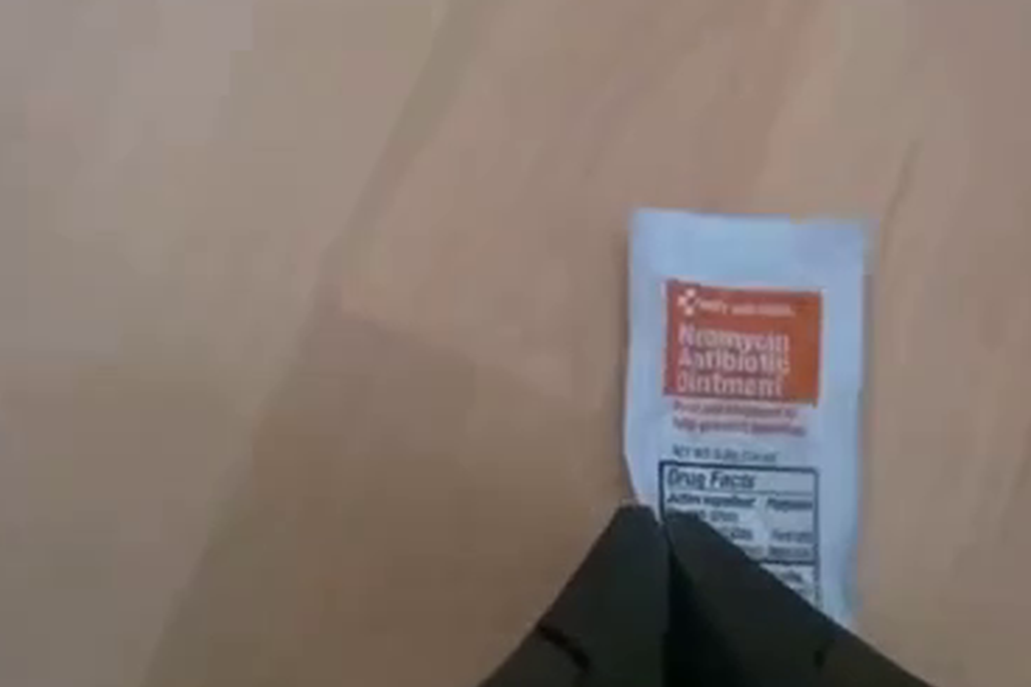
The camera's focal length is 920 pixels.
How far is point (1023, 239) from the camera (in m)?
0.126
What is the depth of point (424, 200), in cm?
12.0
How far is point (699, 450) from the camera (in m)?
0.117
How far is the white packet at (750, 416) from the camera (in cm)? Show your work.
Actual span ≈ 3.1 cm
Edge pixels: (627, 412), (859, 421)
Span in the image = sqrt((859 - 627)^2 + (421 - 412)^2) = 232 px
Depth = focal length * actual span / span in the image = 920 * 3.1 / 232 = 12.3 cm
